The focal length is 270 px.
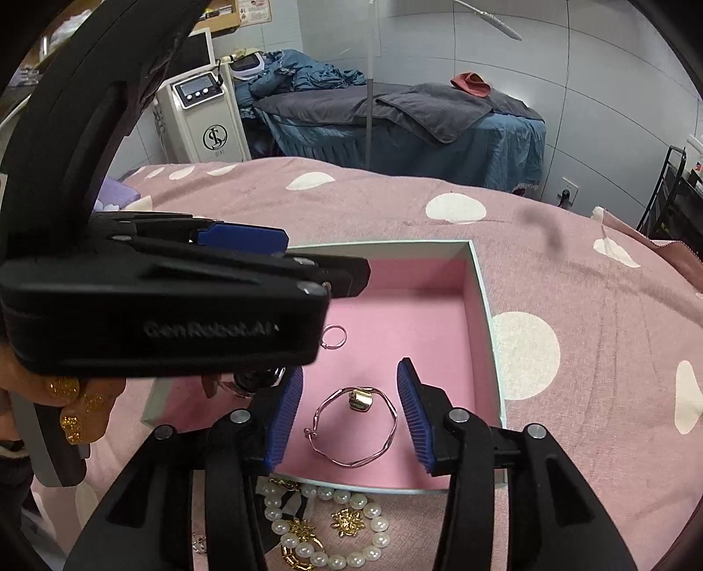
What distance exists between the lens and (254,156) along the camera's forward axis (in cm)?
155.9

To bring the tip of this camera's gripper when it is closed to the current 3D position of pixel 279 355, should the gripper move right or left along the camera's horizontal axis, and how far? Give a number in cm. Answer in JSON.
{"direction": "left", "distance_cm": 1.8}

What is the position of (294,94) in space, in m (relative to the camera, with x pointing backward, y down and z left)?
(-1.250, -1.203, 0.340)

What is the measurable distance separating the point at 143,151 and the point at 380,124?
1.57 metres

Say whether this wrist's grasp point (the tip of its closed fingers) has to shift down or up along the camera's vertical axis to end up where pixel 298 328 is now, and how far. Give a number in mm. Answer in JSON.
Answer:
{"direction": "up", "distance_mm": 29}

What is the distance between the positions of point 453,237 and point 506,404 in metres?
0.16

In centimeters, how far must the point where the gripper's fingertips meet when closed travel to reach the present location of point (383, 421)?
4.7

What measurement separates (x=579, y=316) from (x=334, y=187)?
311mm

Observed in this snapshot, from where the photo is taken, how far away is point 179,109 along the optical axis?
2.750ft

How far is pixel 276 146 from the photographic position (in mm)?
1484

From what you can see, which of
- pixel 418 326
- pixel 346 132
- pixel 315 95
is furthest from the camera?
pixel 315 95

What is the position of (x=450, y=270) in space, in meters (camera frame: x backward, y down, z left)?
(-0.187, -0.018, -0.073)

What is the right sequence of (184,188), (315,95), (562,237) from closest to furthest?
(562,237) < (184,188) < (315,95)

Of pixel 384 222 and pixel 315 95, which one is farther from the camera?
pixel 315 95

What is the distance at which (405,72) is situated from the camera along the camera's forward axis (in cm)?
118.1

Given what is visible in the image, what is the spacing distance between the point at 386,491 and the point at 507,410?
9.7cm

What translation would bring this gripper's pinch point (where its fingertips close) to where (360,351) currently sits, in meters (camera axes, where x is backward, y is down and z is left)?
(-0.055, 0.002, -0.005)

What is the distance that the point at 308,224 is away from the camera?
28.6cm

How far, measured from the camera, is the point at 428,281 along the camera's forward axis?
199mm

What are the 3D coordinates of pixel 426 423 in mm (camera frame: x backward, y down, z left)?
(-77, 41, -24)

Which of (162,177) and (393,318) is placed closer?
(393,318)

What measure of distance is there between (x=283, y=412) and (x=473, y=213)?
0.27 metres

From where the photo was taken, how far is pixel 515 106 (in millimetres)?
595

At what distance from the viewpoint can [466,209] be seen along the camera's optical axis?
10.68 inches

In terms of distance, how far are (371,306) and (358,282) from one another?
8.7 cm

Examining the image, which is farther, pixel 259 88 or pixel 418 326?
pixel 259 88

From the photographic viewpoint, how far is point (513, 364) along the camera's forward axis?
15.3 cm
